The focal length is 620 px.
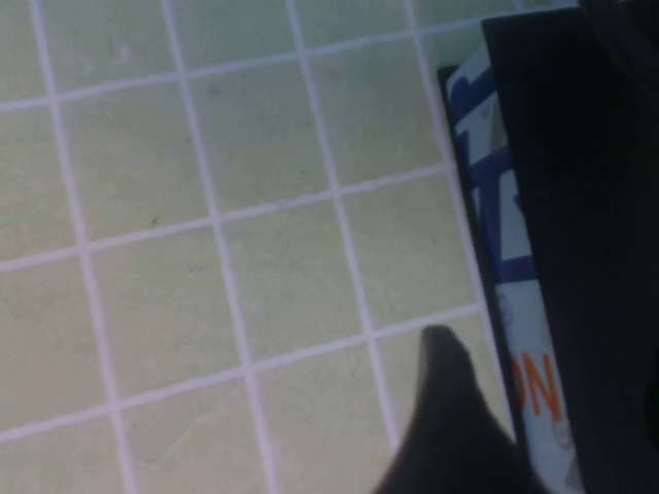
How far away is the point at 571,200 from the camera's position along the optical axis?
0.177 meters

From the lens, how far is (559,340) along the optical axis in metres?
0.173

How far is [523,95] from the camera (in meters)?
0.179

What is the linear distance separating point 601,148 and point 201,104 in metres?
0.121

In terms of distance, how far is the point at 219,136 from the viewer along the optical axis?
197 mm

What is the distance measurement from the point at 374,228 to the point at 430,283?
2.6 cm

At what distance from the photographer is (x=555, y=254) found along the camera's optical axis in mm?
176

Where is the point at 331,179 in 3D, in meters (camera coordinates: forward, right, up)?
(0.202, 0.001, 0.026)

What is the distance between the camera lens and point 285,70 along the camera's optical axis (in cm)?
20.4

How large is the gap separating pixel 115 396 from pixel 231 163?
78 mm

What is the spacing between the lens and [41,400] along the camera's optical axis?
0.179 metres

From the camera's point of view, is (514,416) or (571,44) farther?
(514,416)

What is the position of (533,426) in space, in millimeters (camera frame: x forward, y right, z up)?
(194, 64, -51)

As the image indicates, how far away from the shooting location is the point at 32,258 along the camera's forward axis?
0.183 meters

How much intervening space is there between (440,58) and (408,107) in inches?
0.85

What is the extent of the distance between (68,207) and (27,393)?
0.180 feet

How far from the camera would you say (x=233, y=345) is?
191 millimetres

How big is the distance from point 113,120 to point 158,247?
0.041 meters

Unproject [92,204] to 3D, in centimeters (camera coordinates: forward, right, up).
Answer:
(18.8, -7.0, 1.7)
